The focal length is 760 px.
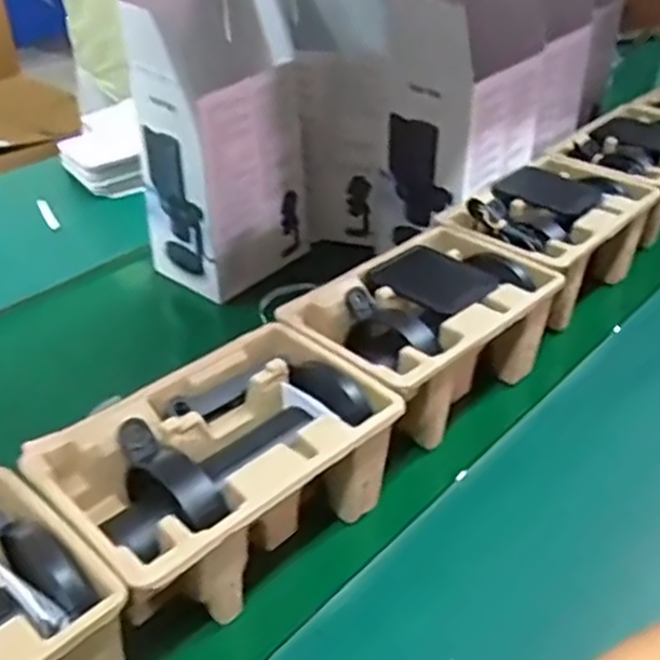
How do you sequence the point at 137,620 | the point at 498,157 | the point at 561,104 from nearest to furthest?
1. the point at 137,620
2. the point at 498,157
3. the point at 561,104

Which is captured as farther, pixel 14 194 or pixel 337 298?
pixel 14 194

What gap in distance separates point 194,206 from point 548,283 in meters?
0.361

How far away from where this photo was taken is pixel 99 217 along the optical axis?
994mm

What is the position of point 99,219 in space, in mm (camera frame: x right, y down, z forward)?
(-298, -143, 991)

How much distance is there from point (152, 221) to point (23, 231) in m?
0.224

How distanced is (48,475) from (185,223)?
380mm

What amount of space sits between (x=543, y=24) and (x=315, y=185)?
1.021 ft

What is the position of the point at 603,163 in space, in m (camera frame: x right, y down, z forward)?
(0.317, -0.193, 0.887)

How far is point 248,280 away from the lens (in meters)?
0.856

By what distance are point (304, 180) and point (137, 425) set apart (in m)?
0.447

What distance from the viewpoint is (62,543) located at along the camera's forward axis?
0.440 metres

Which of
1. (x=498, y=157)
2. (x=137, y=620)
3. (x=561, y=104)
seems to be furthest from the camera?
(x=561, y=104)

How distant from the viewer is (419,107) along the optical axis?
80.0 centimetres

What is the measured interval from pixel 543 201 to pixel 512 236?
0.087 metres

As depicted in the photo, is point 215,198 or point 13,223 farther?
point 13,223

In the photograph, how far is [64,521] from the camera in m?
0.453

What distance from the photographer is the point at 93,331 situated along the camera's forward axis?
92.4 centimetres

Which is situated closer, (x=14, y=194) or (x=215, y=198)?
(x=215, y=198)

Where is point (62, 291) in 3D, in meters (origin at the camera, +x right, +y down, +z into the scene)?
(-0.316, -0.046, 0.902)

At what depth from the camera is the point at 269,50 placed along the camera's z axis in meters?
0.837

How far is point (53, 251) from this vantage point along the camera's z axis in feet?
3.069

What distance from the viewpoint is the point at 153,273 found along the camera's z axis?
904 mm
